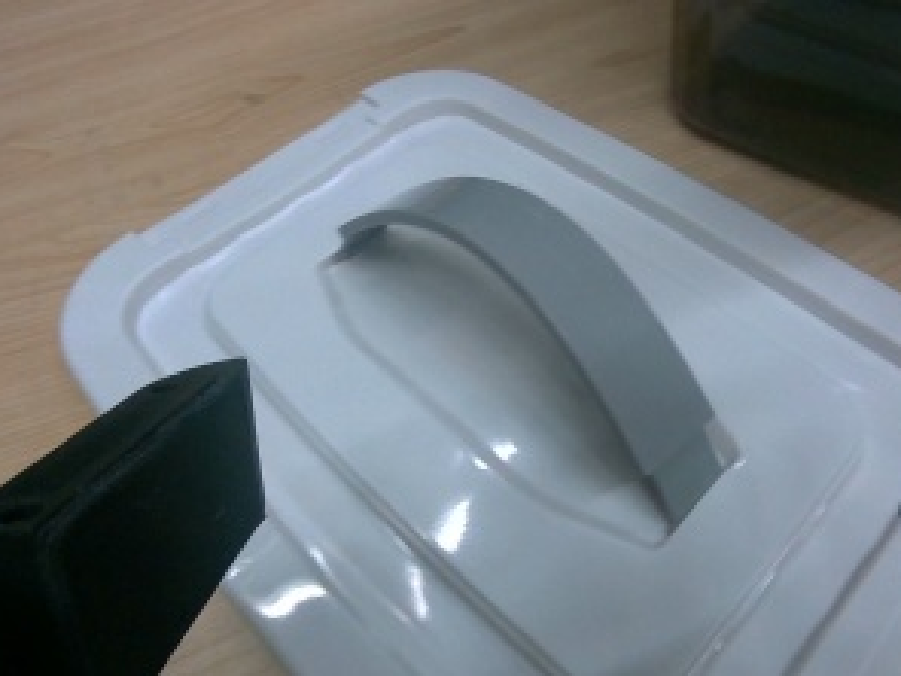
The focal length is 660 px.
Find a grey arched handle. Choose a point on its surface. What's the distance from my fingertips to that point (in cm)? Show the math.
Where the fingertips would meet: pixel (576, 409), depth ≈ 11.4 cm
Grey arched handle: pixel (522, 235), depth ≈ 14.8 cm
Forward = object depth − fingertip depth = 14.8 − 11.4 = 3.4 cm
Right of the fingertips ≈ -0.9 cm
Down from the fingertips ≈ -3.7 cm
Total distance = √(forward² + right² + down²) = √(3.4² + (-0.9)² + (-3.7)²) = 5.1 cm
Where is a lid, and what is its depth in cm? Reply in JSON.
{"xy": [652, 330], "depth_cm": 15.0}
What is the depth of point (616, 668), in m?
0.141
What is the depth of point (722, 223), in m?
0.199
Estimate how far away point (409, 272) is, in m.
0.206
